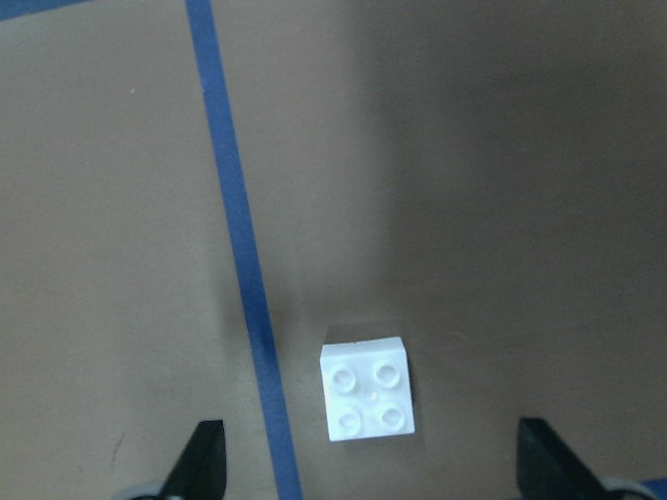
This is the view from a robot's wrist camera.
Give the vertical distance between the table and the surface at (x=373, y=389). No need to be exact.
18 millimetres
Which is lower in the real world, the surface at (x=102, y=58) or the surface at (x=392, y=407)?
the surface at (x=102, y=58)
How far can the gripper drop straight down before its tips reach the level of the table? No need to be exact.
39 millimetres
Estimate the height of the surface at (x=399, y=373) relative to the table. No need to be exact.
22 millimetres
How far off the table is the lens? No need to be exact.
195 millimetres
